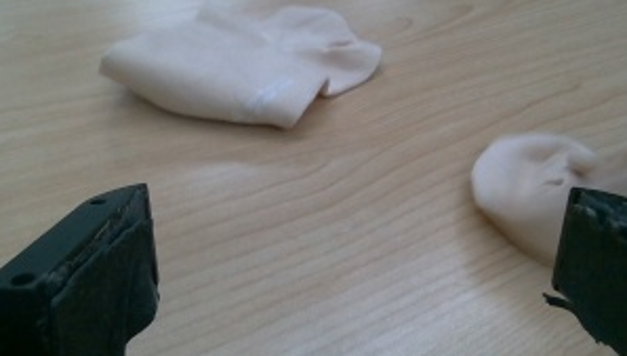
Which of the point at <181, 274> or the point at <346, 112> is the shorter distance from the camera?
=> point at <181, 274>
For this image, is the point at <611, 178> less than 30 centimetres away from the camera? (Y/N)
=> Y
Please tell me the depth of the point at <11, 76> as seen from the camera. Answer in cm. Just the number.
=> 22.7
